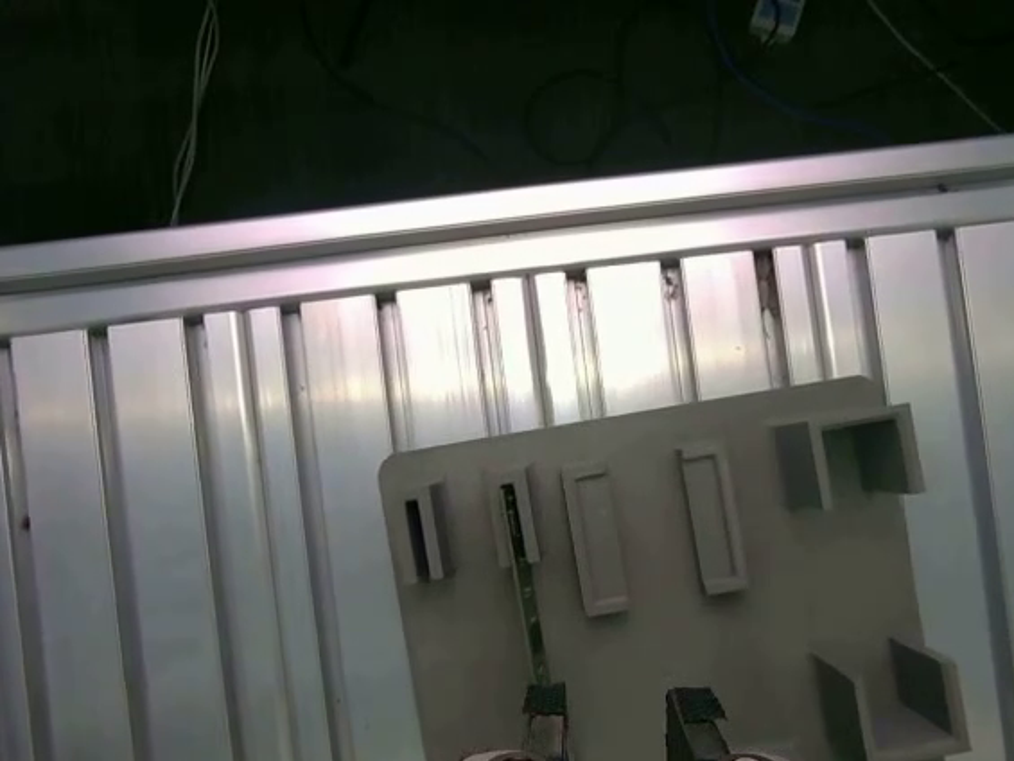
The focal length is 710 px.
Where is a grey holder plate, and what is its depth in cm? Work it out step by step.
Pixel: (720, 546)
Opposite edges: (414, 677), (911, 592)
Apparent span = √((911 − 414)² + (677 − 592)²) = 504 px
Physical span ≈ 20.4 cm
Distance from the camera = focal length × physical span / apparent span = 710 × 20.4 / 504 = 28.7 cm
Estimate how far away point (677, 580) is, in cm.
28.4
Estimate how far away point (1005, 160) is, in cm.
30.1
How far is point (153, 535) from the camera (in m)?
0.29
